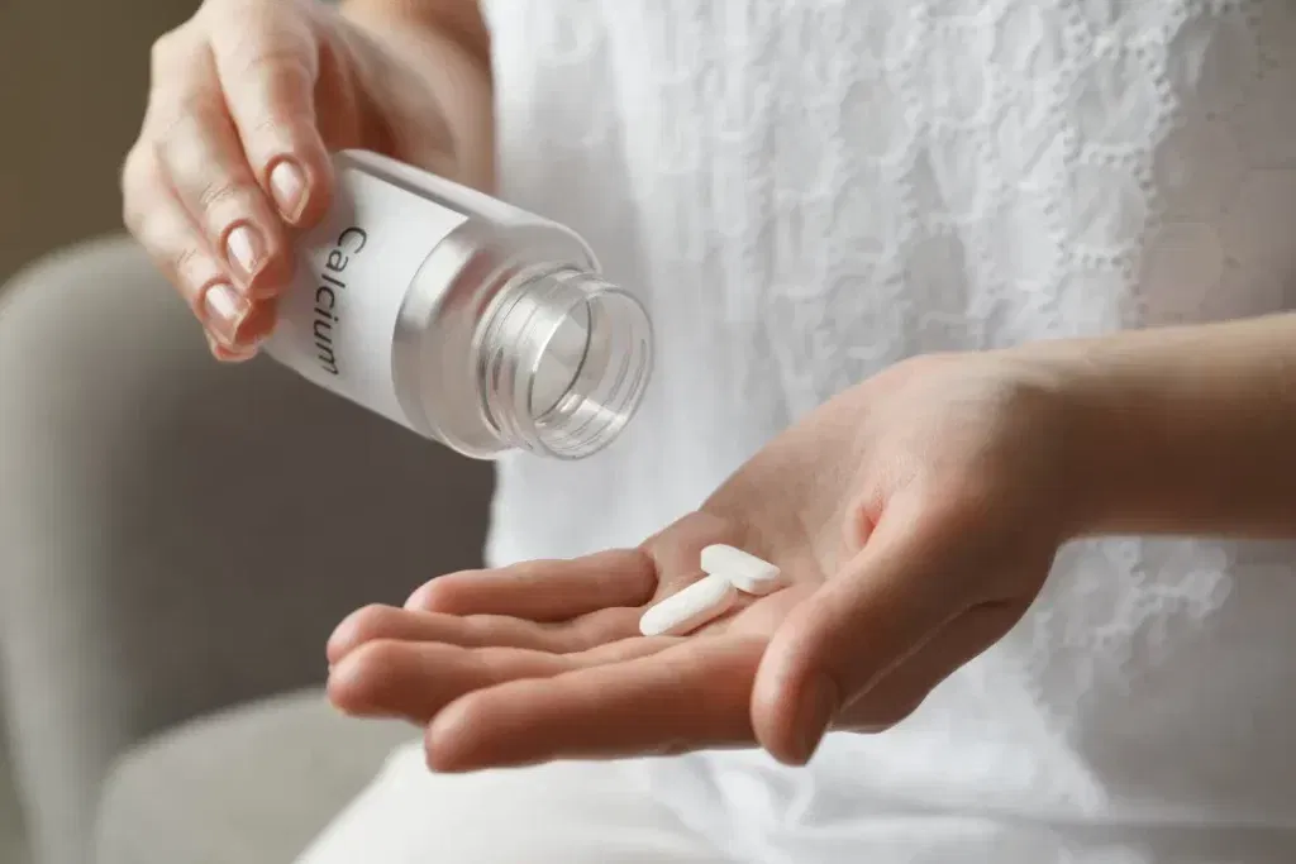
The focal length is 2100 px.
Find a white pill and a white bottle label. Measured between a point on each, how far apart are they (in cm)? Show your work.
White pill: at (690, 607), depth ≈ 40.6 cm
White bottle label: at (357, 287), depth ≈ 45.6 cm
Difference across the image ≈ 9.7 cm
Depth difference = 45.6 − 40.6 = 5.0 cm
Total distance = √(difference across the image² + depth difference²) = √(9.7² + 5.0²) = 10.9 cm
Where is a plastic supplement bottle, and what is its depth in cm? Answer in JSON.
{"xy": [462, 316], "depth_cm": 44.7}
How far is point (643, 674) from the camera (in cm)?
35.1
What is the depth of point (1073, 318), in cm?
46.7
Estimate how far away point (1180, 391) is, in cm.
41.5
